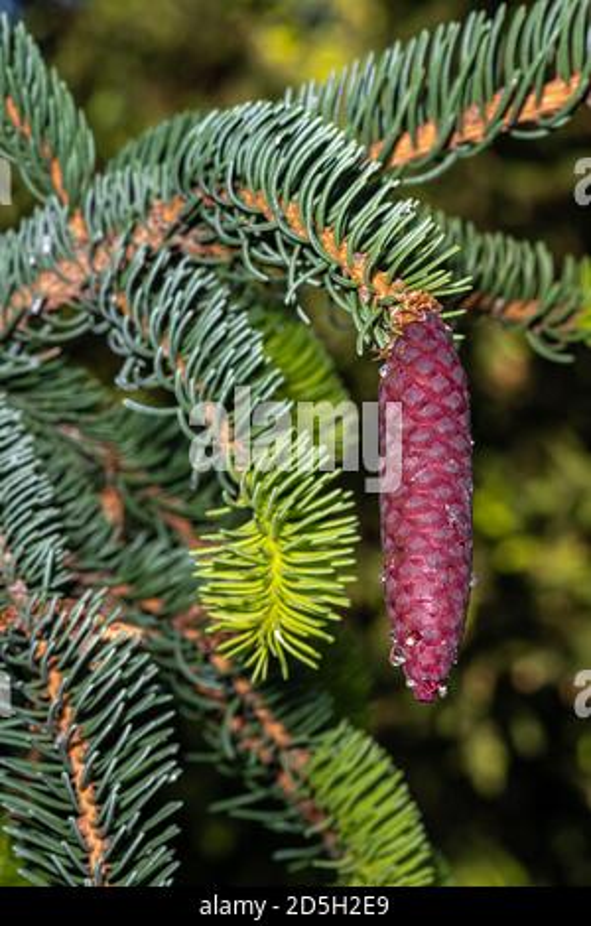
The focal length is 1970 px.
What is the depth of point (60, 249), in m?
0.537
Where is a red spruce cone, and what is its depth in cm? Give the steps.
Pixel: (428, 505)
Edges: (428, 312), (428, 698)
Size in pixels = 698 - 312 = 386 px
Real size: about 8.3 cm
Depth = focal length * real size / size in pixels = 1970 * 8.3 / 386 = 42.4 cm
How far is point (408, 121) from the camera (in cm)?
53.0
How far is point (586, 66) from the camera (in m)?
0.519
